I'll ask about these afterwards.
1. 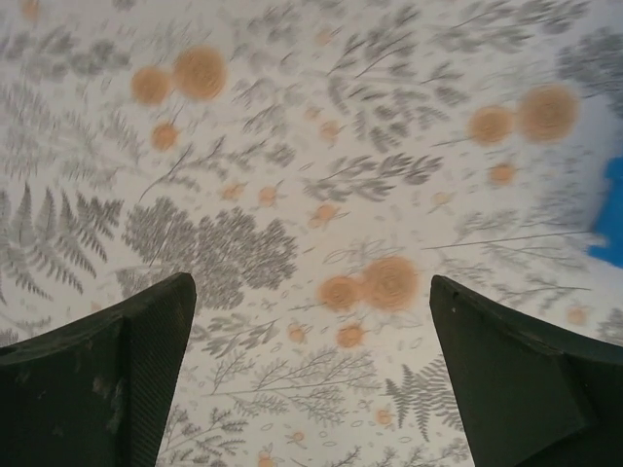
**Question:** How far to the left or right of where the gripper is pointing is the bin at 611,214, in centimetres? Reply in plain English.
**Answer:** Best guess: 21.9 cm right.

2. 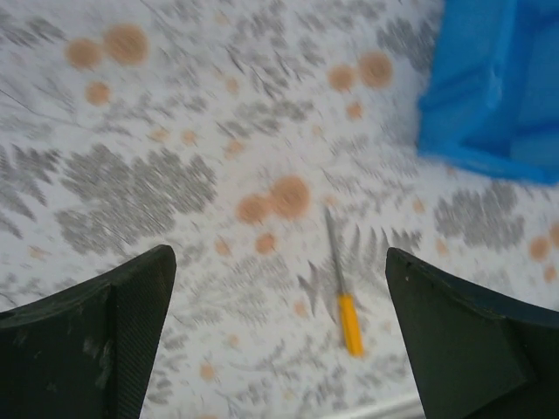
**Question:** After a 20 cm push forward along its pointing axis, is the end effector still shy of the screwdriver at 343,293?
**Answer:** no

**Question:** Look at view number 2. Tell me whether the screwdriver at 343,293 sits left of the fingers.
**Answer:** no

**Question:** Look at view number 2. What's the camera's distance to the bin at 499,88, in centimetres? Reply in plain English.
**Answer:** About 28.2 cm.

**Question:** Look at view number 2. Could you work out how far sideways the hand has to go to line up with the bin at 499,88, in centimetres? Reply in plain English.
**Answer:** 18.2 cm right or so.

